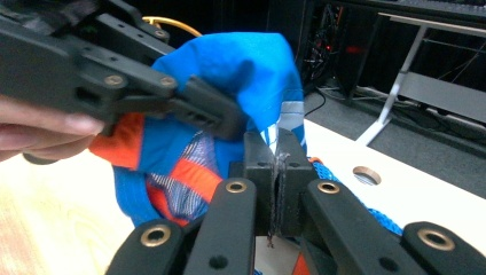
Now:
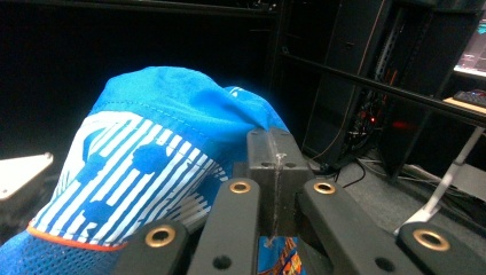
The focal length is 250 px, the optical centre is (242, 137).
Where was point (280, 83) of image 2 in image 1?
[231, 14]
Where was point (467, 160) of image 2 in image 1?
[411, 68]
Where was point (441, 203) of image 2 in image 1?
[392, 114]
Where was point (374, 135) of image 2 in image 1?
[331, 62]
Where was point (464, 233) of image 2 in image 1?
[411, 135]
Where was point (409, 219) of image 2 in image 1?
[366, 131]
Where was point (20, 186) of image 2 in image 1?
out of view
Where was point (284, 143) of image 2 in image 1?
moved
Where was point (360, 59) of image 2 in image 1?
out of view
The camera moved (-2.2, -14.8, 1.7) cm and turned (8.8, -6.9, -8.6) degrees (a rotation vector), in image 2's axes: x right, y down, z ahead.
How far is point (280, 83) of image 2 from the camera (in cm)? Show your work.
Same point in image 1: (231, 14)
Lens distortion: small
Corrected for the turn = (231, 14) rotated by (-8.8, 6.9, 8.6) degrees = (276, 60)
Disparity in y = 60 - 83 = -23 px
Pixels from centre = 60 - 137 = -77 px
Depth = (focal length × move down - pixels from centre × move ahead) / disparity = (250 × (-14.8) - (-77) × 1.7) / (-23) = (-3700 - (-130.9)) / (-23) = -3569.1 / (-23) = 155.2 cm
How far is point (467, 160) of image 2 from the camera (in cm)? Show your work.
Same point in image 1: (411, 68)
Lens distortion: small
Corrected for the turn = (411, 68) rotated by (-8.8, 6.9, 8.6) degrees = (461, 133)
Disparity in y = 133 - 160 = -27 px
Pixels from centre = 133 - 137 = -4 px
Depth = (focal length × move down - pixels from centre × move ahead) / disparity = (250 × (-14.8) - (-4) × 1.7) / (-27) = (-3700 - (-6.8)) / (-27) = -3693.2 / (-27) = 136.8 cm
